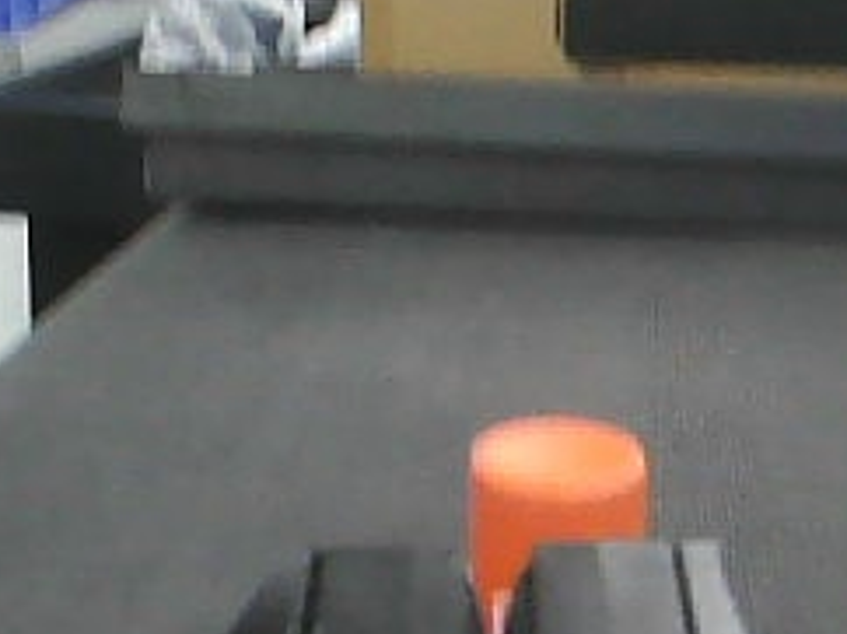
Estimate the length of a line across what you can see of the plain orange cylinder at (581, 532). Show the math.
Actual size ≈ 4.7 cm
Opposite edges: (470, 532), (649, 532)
Size in pixels = 649 − 470 = 179 px
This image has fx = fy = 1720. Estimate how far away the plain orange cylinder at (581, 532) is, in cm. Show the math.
Depth = focal length × actual size / size in pixels = 1720 × 4.7 / 179 = 45.2 cm
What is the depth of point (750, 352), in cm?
75.2
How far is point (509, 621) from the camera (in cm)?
10.4
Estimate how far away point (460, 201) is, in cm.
94.8
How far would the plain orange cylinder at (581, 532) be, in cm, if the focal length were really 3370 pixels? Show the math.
Depth = focal length × actual size / size in pixels = 3370 × 4.7 / 179 = 88.5 cm
